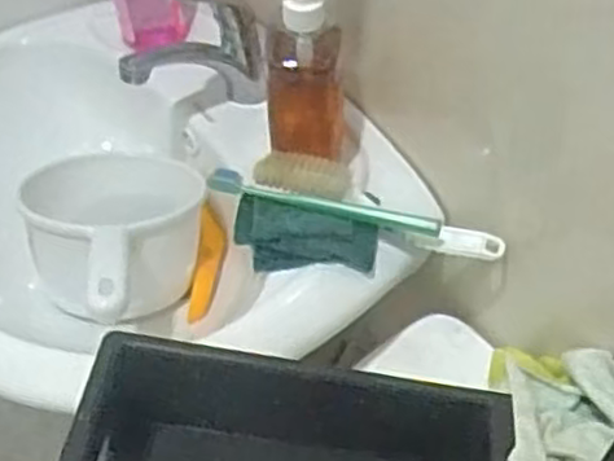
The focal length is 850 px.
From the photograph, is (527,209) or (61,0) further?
(61,0)

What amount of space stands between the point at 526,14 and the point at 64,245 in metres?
0.432

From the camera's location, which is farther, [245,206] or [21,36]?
[21,36]

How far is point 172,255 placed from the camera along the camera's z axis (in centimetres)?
72.9

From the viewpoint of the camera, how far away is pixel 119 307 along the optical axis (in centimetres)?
59.0

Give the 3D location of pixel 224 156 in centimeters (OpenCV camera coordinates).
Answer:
(-7.5, -6.8, 79.0)

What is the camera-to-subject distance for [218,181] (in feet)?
2.198

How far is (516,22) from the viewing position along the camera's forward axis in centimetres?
70.4

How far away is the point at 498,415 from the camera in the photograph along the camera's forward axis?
0.251 metres

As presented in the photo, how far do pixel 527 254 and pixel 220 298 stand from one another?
271 millimetres

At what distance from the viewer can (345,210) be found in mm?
643

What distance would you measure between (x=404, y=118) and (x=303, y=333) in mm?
226

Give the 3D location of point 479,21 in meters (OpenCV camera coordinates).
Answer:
(0.145, -0.176, 0.712)

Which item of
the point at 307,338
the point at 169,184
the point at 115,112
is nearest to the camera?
the point at 307,338

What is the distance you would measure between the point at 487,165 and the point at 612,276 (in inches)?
5.51

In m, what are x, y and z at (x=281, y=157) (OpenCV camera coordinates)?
(-0.019, -0.057, 0.673)

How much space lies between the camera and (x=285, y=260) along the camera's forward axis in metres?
0.655

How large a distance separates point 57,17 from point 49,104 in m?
0.096

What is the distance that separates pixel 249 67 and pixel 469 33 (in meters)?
0.198

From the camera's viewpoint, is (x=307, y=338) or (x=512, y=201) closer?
(x=307, y=338)

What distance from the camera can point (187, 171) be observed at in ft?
2.615

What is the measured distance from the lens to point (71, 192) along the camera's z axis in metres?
0.743

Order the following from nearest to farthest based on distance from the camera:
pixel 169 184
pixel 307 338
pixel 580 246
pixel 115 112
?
pixel 307 338 < pixel 580 246 < pixel 169 184 < pixel 115 112
